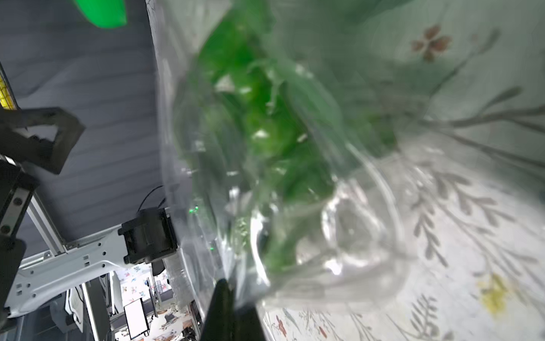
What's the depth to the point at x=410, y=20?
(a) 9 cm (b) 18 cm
a
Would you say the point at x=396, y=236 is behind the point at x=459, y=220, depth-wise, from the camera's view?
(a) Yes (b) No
a
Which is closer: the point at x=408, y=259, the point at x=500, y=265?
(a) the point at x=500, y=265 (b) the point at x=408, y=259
a
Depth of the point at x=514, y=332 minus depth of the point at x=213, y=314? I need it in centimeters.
2 cm
